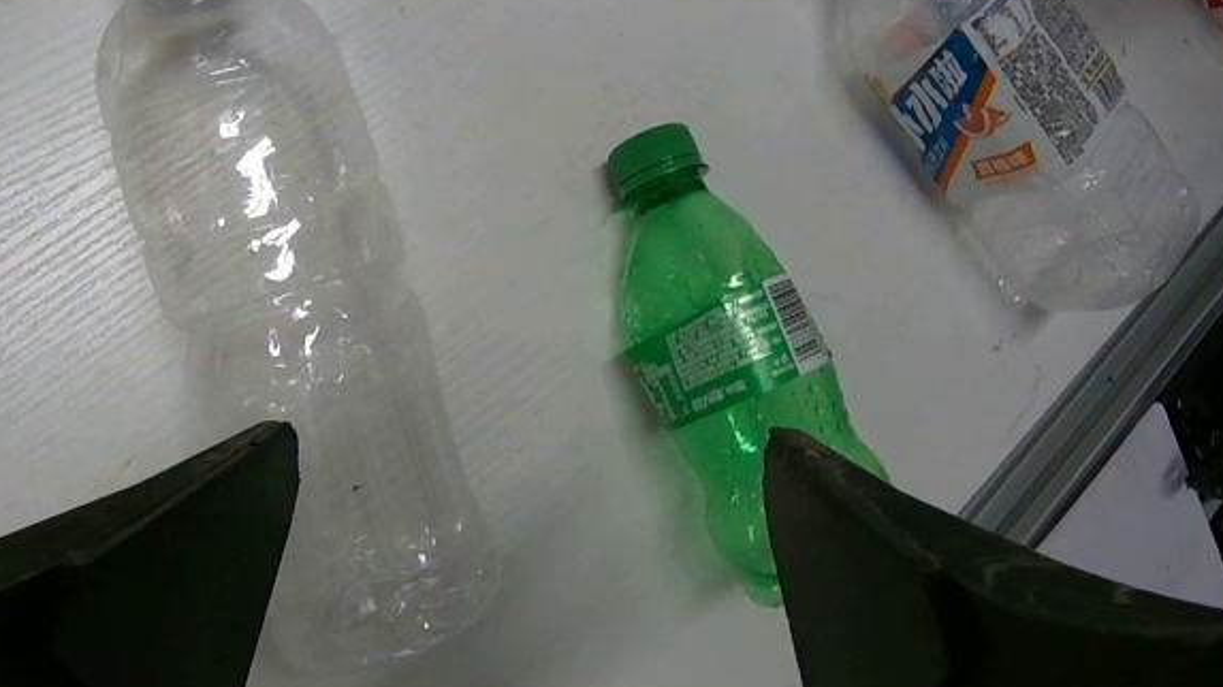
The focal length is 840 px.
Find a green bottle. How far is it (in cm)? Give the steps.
Location: (731, 359)
Edge pixels: (649, 396), (811, 320)
Apparent size = √((811 − 649)² + (396 − 320)²) = 179 px
True size ≈ 5.6 cm
Distance from the camera = focal length × true size / apparent size = 840 × 5.6 / 179 = 26.3 cm
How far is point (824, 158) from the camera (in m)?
0.335
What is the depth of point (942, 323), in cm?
36.0
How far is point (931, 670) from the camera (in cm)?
8.1
